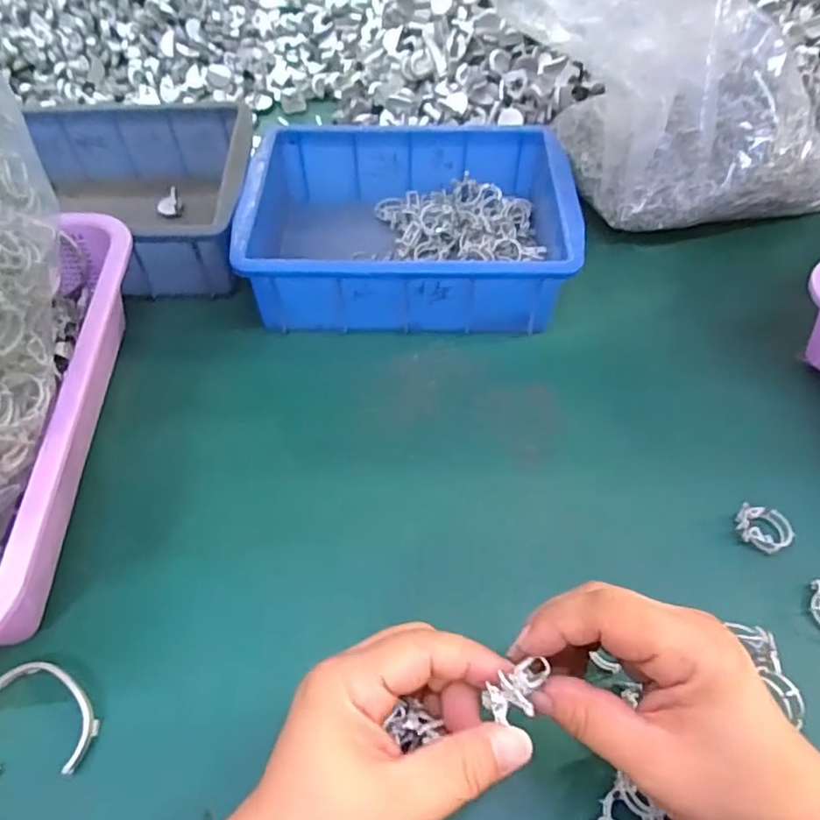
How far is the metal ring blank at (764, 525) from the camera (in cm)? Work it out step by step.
Edge pixels: (735, 514), (792, 542)
Real size ≈ 3.9 cm
Apparent size = √((792 - 735)² + (542 - 514)²) = 64 px
Focal length ≈ 590 px
Distance = focal length · real size / apparent size = 590 · 3.9 / 64 = 36.0 cm
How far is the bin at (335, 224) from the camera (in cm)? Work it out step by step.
Edge pixels: (231, 228), (584, 228)
Real size ≈ 27.9 cm
Apparent size = 584 - 231 = 353 px
Distance = focal length · real size / apparent size = 590 · 27.9 / 353 = 46.6 cm
